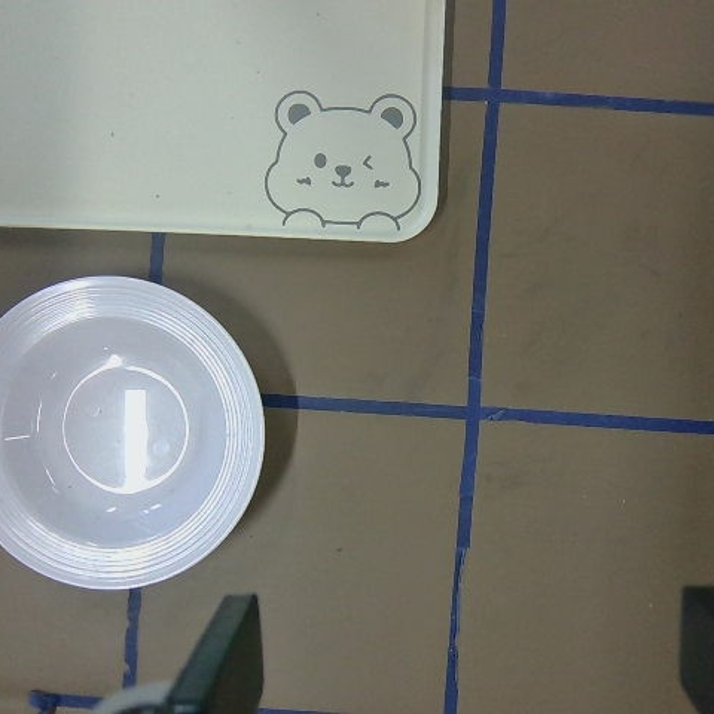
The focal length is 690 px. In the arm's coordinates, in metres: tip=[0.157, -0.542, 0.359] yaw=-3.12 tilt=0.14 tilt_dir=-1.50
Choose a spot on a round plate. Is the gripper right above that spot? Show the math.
Round plate: pixel (109, 415)
Going straight down, the gripper lands at: (437, 455)
Error right in the picture ≈ -0.246 m
Error up in the picture ≈ 0.034 m
Picture right, in the arm's axes = (cos(yaw), sin(yaw)) = (cos(-3.12), sin(-3.12)) = (-1.000, -0.022)
Picture up, in the arm's axes = (-sin(yaw), cos(yaw)) = (0.022, -1.000)
Move = error right · picture right + error up · picture up = -0.246 · (-1.000, -0.022) + 0.034 · (0.022, -1.000) = (0.247, -0.029) m
Target = tip + move = (0.157, -0.542) + (0.247, -0.029) = (0.404, -0.571) m
Length of the move = √(0.247² + (-0.029)²) = 0.249 m
Lined up (within 0.02 m)? 0.249 ≥ 0.02, so no
